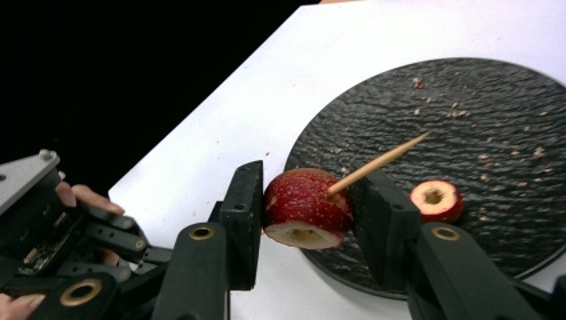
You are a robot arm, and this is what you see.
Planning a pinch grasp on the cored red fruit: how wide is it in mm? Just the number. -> 27
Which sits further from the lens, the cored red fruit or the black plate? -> black plate
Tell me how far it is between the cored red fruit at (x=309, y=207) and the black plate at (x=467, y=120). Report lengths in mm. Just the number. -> 188
